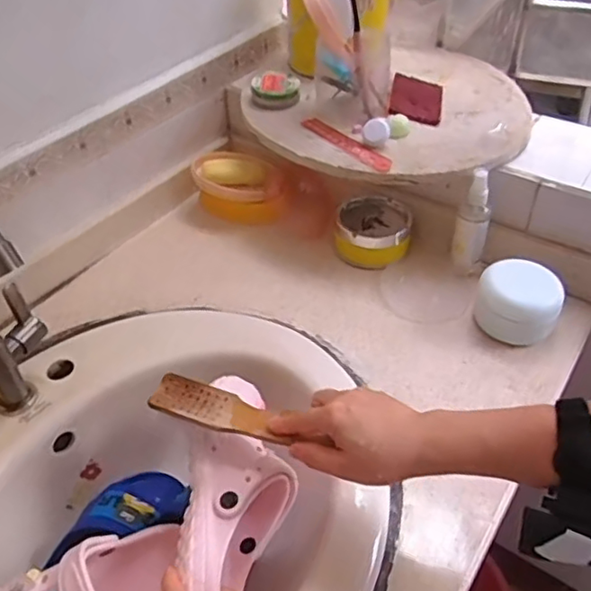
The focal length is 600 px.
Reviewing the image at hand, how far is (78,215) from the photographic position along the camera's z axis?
0.775 meters

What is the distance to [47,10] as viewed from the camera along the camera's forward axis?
0.719m

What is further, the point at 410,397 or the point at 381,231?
the point at 381,231

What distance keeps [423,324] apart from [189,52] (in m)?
0.513

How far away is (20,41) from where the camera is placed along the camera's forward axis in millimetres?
711

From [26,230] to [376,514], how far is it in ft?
1.675

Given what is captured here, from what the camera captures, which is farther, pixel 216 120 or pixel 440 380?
pixel 216 120

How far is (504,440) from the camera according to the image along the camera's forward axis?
411 mm

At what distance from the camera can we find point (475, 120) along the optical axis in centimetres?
77.8

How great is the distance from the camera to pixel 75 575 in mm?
469

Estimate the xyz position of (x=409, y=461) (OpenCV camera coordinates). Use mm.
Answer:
(81, 118, 430)

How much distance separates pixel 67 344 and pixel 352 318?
0.335m

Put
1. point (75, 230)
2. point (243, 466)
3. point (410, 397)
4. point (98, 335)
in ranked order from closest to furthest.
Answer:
point (243, 466)
point (410, 397)
point (98, 335)
point (75, 230)

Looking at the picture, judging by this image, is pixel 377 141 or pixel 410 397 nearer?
pixel 410 397

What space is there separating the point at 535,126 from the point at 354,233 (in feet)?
0.931

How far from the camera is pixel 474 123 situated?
0.773 metres

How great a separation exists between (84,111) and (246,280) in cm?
30.8

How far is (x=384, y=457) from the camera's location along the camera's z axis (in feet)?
1.428

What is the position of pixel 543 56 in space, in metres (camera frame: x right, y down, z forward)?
(0.386, -0.372, 0.917)

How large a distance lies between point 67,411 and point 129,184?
340 mm

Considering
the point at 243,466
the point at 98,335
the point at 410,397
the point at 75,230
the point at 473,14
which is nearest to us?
the point at 243,466

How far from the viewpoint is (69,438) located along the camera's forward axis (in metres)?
0.633

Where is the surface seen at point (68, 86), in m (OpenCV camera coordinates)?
(-0.293, -0.270, 0.762)
